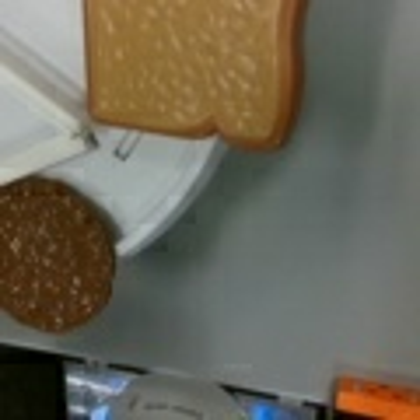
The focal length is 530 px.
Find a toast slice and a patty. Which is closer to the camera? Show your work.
Toast slice: pixel (194, 64), depth ~ 18.3 cm
Patty: pixel (54, 253), depth ~ 24.1 cm
Depths: 18.3 < 24.1
Closer: toast slice
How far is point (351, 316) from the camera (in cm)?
32.9
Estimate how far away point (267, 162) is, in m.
0.31
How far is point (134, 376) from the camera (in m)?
0.53
